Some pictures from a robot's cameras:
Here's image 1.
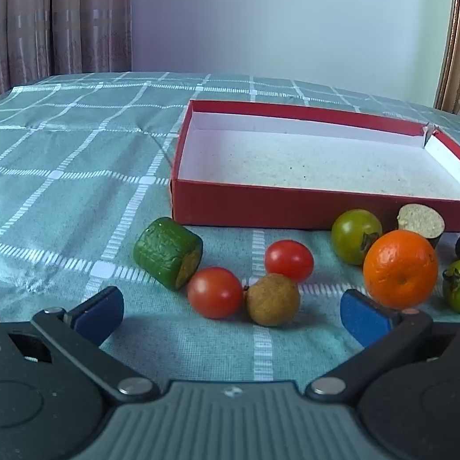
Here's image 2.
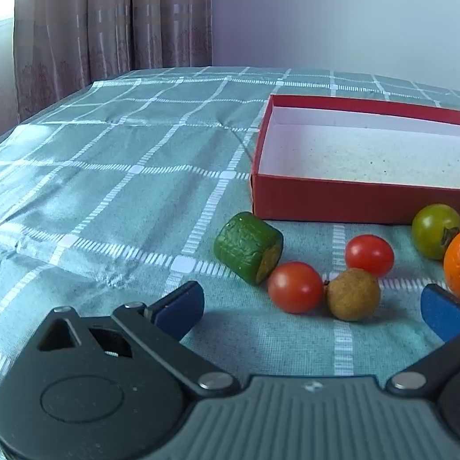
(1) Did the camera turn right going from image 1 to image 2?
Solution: no
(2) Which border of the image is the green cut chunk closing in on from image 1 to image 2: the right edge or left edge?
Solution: right edge
